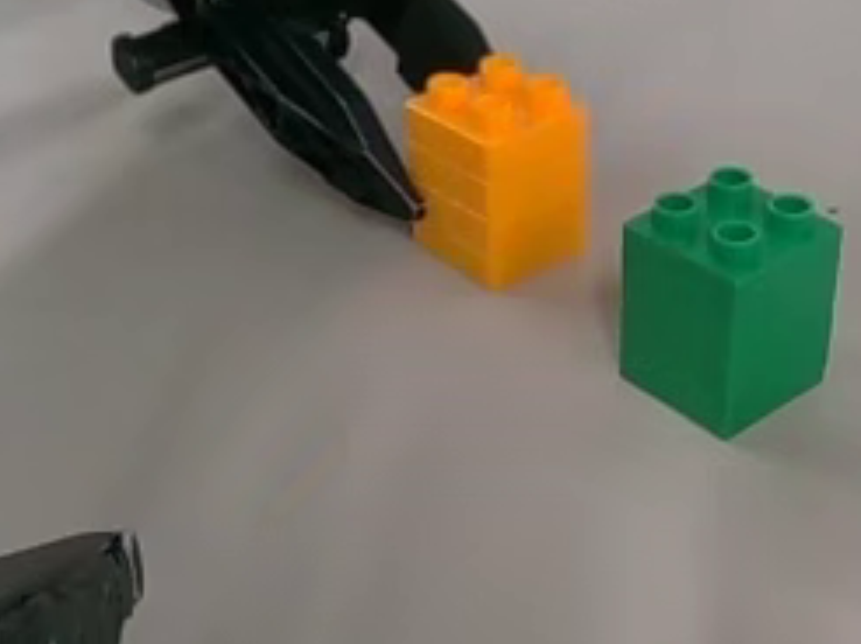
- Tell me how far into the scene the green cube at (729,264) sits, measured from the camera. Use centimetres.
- approx. 26.4 cm
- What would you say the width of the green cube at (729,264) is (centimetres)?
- approx. 4.2 cm
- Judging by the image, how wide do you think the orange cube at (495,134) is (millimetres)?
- approx. 40 mm
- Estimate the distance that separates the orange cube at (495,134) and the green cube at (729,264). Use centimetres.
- approx. 7.3 cm
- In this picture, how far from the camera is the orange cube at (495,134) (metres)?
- approx. 0.308 m
